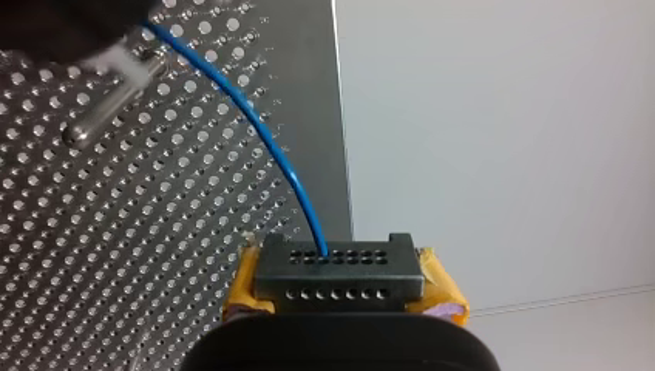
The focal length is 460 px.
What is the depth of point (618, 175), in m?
1.19
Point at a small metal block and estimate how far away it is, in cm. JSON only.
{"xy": [366, 279], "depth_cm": 12.3}
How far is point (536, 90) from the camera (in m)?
0.98
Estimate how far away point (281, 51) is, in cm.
34.6
